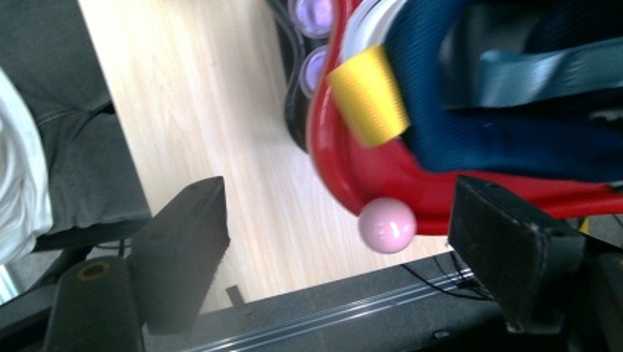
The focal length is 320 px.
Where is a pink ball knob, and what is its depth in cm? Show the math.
Location: (385, 223)
Edge pixels: (359, 225), (416, 225)
Size in pixels = 416 - 359 = 57 px
True size: about 3.0 cm
Distance from the camera = focal length * true size / size in pixels = 320 * 3.0 / 57 = 16.8 cm
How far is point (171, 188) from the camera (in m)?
0.49
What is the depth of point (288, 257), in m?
0.55
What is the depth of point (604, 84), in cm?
11.1
